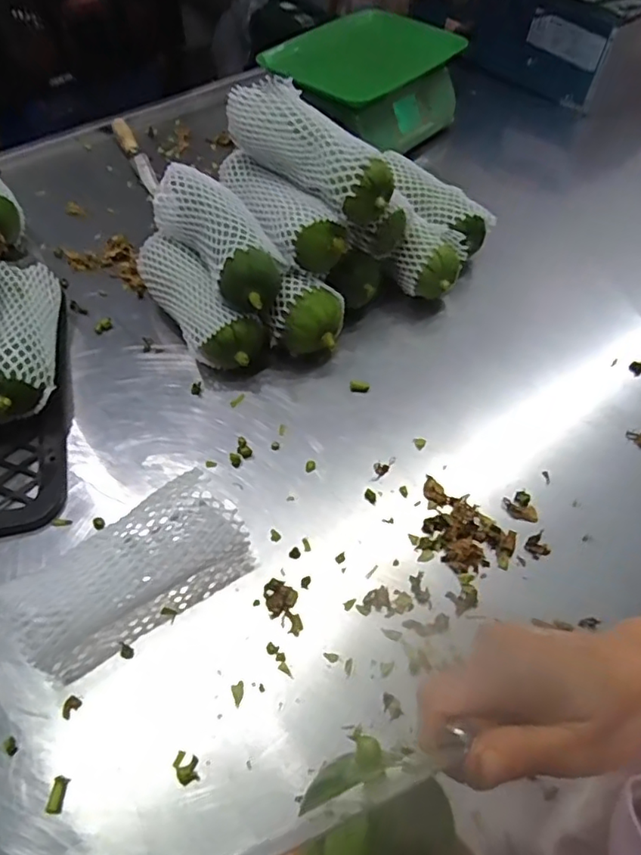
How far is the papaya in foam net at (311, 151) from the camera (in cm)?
62.0
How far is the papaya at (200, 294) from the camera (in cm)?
65.6
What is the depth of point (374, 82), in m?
0.860
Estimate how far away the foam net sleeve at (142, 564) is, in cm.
47.9
